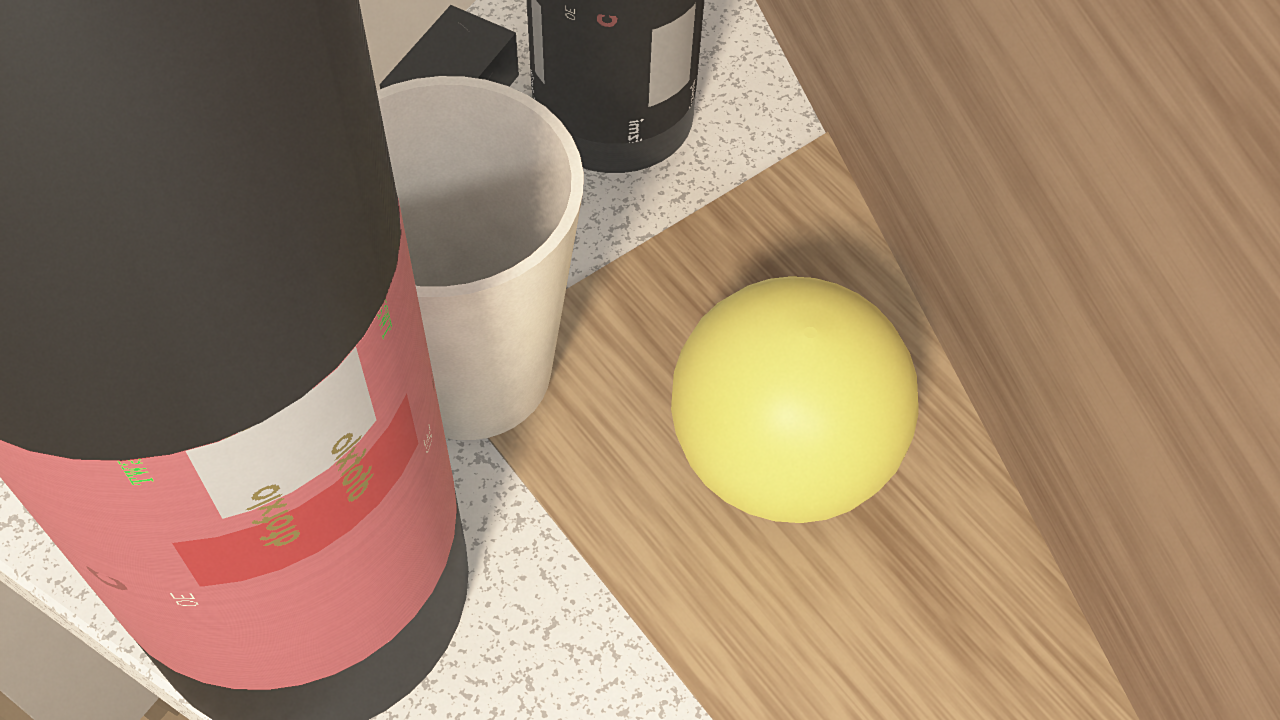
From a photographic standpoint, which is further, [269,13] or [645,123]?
[645,123]

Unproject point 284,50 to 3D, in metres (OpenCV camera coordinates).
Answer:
(-0.046, -0.040, 0.174)

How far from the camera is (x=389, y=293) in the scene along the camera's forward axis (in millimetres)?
239

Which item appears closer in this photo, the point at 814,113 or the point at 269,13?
the point at 269,13

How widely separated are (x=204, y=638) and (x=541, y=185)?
0.478 feet

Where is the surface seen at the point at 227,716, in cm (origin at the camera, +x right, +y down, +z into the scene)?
(-10.4, 9.0, 34.0)

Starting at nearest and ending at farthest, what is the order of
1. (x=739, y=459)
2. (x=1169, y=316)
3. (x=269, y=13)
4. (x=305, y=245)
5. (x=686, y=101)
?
(x=269, y=13) → (x=305, y=245) → (x=1169, y=316) → (x=739, y=459) → (x=686, y=101)

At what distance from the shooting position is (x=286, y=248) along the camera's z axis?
198 mm

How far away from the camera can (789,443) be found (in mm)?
336

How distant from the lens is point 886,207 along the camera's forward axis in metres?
0.431

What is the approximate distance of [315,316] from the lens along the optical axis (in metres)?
0.214

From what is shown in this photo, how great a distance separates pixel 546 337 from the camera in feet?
1.196

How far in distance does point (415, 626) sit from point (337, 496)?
0.276 ft

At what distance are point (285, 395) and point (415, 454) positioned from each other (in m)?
0.062

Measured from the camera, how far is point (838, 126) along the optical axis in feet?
1.485

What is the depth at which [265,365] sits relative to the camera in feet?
0.698

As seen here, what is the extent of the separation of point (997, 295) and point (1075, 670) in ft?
0.340

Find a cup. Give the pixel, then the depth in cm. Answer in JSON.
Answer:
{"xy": [477, 225], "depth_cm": 39.0}
